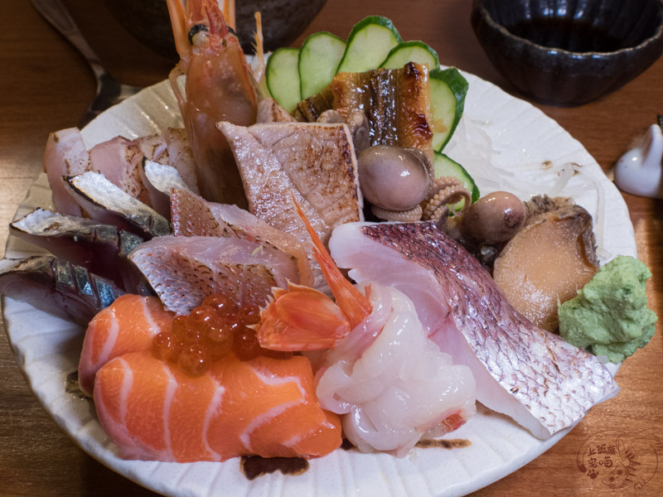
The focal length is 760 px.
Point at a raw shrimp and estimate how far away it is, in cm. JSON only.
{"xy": [370, 360], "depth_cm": 19.2}
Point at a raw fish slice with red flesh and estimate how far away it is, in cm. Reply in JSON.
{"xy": [476, 325], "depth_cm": 21.3}
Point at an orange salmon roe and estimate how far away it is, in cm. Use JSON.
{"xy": [211, 335], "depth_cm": 19.6}
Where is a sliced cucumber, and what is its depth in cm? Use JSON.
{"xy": [446, 103], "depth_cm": 29.1}
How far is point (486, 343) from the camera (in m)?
0.212
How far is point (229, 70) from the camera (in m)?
0.246
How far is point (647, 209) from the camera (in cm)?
32.3
